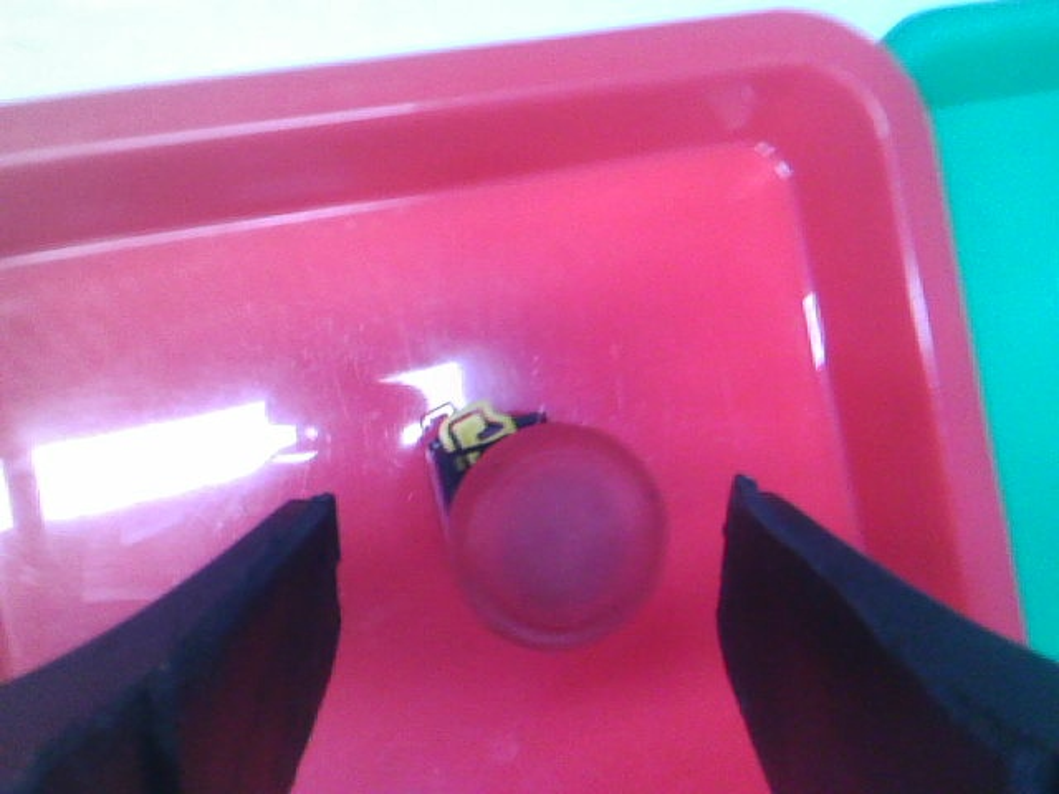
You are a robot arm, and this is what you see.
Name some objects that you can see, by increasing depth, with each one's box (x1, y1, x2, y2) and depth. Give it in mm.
red plastic bin: [0, 13, 1021, 794]; 223 mm
green plastic bin: [885, 0, 1059, 660]; 233 mm

